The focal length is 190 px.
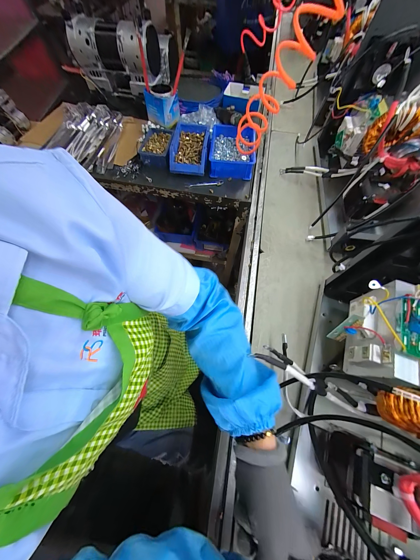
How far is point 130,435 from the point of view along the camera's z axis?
472 mm

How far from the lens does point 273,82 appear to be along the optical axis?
95.8 centimetres

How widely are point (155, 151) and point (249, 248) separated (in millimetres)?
463

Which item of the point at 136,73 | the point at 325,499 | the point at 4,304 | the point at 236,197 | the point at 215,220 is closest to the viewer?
the point at 4,304

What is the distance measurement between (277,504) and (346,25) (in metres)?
1.414

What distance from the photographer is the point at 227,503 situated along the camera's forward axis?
1.130ft

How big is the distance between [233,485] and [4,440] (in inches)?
15.08

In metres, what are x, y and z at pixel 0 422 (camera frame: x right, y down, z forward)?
(-0.152, 0.103, 0.141)

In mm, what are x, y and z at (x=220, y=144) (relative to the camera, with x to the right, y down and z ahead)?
(38, -494, 708)

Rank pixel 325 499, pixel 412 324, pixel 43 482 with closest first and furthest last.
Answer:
1. pixel 43 482
2. pixel 412 324
3. pixel 325 499

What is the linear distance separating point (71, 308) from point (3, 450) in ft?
0.354

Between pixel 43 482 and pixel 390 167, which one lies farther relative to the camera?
pixel 390 167

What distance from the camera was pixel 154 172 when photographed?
2.194ft

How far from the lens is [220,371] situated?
10.55 inches

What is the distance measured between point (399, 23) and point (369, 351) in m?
0.805

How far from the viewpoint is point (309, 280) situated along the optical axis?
529 millimetres

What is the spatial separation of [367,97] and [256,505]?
3.006 feet

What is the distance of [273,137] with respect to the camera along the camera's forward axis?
31.18 inches

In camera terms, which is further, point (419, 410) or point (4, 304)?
point (419, 410)

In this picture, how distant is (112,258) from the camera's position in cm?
18.7

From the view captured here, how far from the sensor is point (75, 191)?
0.163 metres

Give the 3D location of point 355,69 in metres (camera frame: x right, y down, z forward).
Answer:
(0.403, -0.584, 0.538)

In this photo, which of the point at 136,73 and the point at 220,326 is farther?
the point at 136,73
